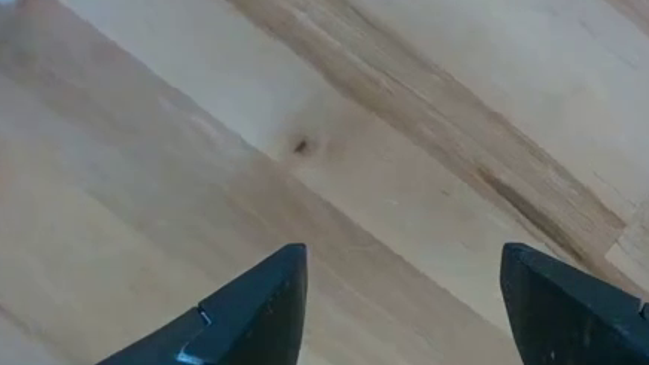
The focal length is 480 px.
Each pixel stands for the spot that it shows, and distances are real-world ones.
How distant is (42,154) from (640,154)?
0.201m

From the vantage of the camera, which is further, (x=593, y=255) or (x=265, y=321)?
(x=593, y=255)

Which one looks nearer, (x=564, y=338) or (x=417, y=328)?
(x=564, y=338)

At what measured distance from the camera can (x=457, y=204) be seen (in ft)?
0.538

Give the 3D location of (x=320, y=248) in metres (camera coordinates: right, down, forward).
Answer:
(-0.001, 0.022, 0.164)

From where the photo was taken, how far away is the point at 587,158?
0.164 m

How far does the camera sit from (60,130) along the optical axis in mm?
159

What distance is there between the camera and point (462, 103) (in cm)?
16.1

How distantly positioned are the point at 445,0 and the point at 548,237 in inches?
3.52

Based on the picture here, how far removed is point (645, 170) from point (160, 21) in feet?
0.569

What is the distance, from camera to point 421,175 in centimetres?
16.3

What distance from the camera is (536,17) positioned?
0.523ft

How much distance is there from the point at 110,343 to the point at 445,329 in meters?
0.113

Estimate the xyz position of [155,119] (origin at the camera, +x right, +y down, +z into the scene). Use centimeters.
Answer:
(-5.3, -2.0, 15.9)

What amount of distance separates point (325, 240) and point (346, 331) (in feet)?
0.107

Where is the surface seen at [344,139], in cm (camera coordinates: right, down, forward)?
(0.7, -1.4, 16.1)

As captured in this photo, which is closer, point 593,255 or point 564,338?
point 564,338

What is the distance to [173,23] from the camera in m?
0.157

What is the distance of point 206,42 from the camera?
0.518 ft

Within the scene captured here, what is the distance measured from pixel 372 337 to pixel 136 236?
0.280 feet

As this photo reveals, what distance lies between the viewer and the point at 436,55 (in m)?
0.160
